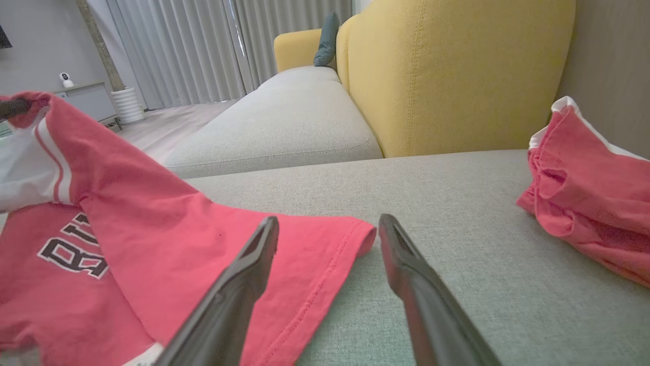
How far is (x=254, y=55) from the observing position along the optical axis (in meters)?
3.302

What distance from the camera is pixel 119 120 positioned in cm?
272.1

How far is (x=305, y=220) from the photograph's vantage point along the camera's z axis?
224mm

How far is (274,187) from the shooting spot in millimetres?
333

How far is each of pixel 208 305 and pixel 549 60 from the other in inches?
24.33

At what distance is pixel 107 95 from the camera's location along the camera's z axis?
2498 millimetres

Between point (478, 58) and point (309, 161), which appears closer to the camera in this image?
point (478, 58)

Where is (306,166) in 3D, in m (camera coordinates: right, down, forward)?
(-0.030, -0.058, 0.399)

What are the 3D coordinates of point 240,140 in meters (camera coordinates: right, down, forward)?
(-0.210, -0.157, 0.620)

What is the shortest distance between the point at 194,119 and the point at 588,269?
3.099 m

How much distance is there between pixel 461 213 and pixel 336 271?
14.9cm

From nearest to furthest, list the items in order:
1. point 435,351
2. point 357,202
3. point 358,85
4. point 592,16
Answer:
point 435,351 < point 357,202 < point 592,16 < point 358,85

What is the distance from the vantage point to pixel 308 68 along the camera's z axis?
2.278m

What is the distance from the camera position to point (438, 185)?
0.298 metres

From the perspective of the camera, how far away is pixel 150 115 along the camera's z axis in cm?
328.3

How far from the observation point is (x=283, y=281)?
7.08 inches

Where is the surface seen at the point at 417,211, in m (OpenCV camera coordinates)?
(0.093, 0.009, 0.252)

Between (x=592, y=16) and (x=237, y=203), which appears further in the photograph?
(x=592, y=16)

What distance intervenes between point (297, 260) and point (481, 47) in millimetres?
469

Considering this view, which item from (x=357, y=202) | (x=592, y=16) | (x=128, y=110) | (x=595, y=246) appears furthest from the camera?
(x=128, y=110)

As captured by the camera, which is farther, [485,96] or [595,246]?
[485,96]

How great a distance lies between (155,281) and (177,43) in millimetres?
4075

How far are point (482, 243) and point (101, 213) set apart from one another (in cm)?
35.1
